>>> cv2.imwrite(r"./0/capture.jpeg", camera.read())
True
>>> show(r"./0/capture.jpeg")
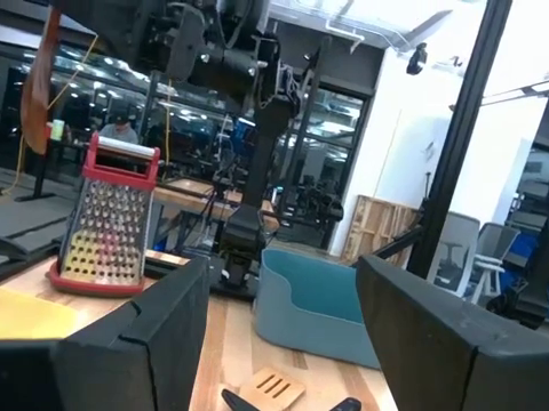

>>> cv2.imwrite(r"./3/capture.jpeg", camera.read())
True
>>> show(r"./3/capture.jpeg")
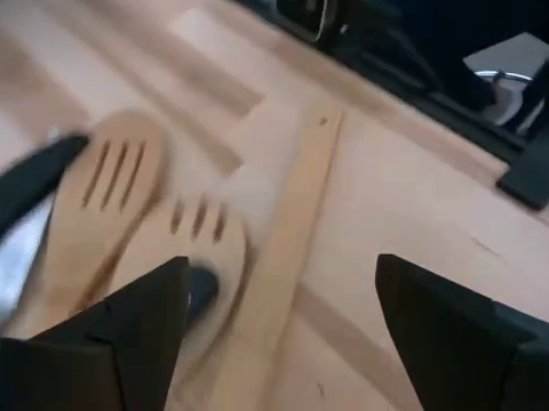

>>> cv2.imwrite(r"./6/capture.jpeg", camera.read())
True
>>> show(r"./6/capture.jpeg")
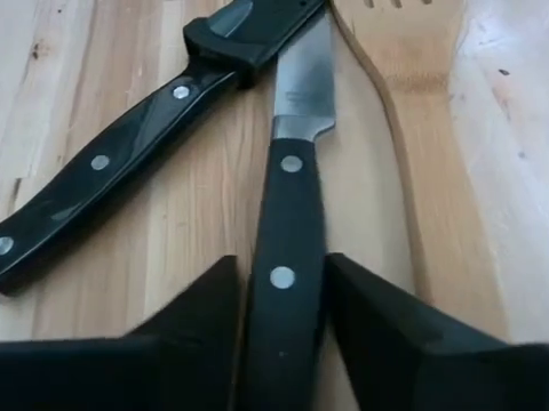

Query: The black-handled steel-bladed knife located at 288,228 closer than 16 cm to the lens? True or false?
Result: True
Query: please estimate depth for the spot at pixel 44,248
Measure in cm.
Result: 10 cm
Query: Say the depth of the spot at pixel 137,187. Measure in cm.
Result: 11 cm
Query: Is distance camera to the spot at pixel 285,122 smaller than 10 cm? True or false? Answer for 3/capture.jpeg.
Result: False
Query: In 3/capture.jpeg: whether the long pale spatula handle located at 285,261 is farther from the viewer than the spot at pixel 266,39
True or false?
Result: False
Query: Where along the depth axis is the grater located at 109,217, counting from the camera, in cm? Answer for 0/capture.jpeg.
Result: 59 cm
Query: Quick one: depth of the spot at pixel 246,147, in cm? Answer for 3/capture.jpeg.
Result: 23 cm
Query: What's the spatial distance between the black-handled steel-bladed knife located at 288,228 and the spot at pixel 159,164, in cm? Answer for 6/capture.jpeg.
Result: 5 cm
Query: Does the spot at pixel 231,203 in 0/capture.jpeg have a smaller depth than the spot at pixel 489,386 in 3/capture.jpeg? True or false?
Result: False
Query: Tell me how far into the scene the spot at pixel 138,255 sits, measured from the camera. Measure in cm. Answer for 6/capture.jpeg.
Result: 11 cm
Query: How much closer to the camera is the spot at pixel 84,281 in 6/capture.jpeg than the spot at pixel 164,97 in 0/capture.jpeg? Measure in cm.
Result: 439 cm
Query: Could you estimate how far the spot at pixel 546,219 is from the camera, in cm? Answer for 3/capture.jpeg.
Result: 20 cm
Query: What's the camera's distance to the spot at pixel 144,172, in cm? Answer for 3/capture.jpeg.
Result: 22 cm
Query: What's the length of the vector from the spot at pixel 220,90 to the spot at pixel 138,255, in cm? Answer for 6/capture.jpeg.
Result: 6 cm
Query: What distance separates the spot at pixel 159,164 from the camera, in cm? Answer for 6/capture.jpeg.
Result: 12 cm
